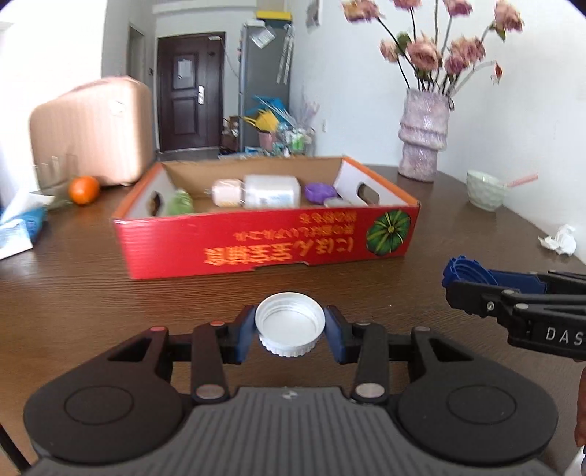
[INFO] est. distance the surface at <77, 151> to the surface at <93, 166> (centimeters): 5.4
[INFO] range offset the surface at <374, 52> behind the surface at <93, 166> (centimeters): 64.4
[INFO] larger camera distance the surface at <77, 151> or the surface at <462, 82>: surface at <462, 82>
[INFO] depth margin the surface at <373, 88> over the surface at <222, 216> (centimeters): 95.1
[INFO] the surface at <261, 353> distance from lens (centimeters): 19.4
